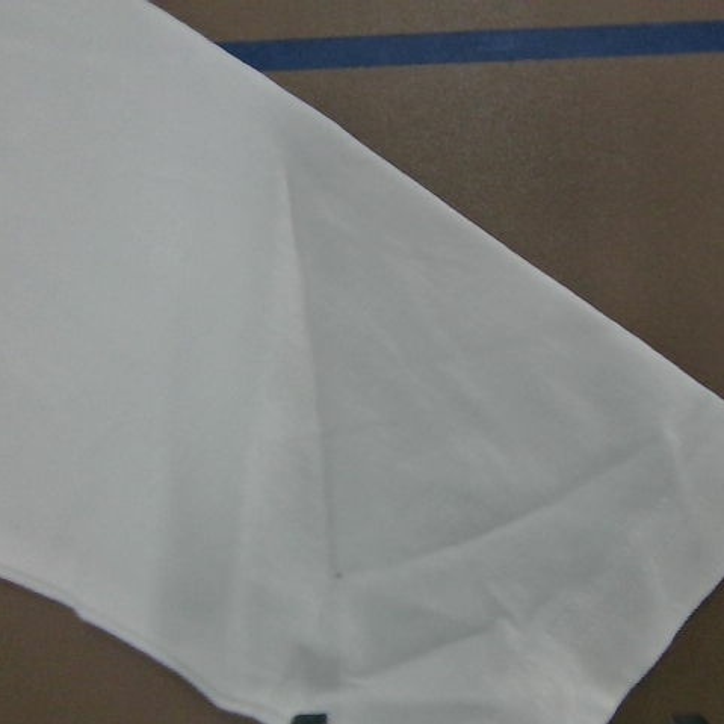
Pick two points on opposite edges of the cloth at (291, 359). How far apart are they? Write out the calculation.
Real span ≈ 14.1 cm
Endpoints: (111, 631), (411, 181)
Span in pixels = √((411 - 111)² + (631 - 181)²) = 541 px
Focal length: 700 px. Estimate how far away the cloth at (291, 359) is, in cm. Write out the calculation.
Distance from the camera = focal length × real span / span in pixels = 700 × 14.1 / 541 = 18.2 cm
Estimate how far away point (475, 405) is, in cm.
18.2
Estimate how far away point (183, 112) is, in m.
0.20
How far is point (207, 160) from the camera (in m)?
0.20
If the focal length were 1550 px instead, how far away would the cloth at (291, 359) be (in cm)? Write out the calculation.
Distance from the camera = focal length × real span / span in pixels = 1550 × 14.1 / 541 = 40.4 cm
